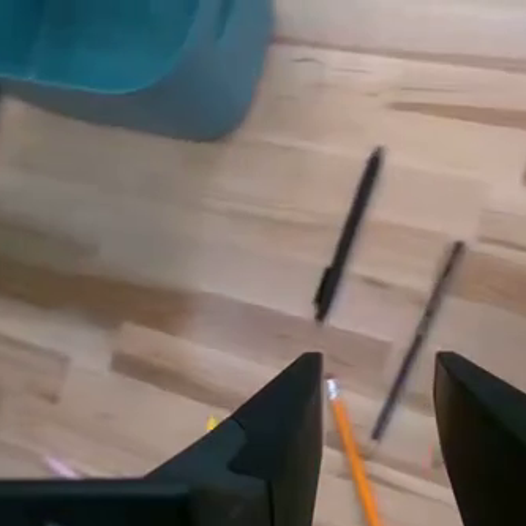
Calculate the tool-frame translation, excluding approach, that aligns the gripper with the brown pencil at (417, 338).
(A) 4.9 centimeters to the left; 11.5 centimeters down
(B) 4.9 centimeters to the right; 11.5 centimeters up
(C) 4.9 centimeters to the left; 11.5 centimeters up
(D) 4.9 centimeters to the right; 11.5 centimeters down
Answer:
(D)
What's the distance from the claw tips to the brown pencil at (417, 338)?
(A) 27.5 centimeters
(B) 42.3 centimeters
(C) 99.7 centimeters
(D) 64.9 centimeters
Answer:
(A)
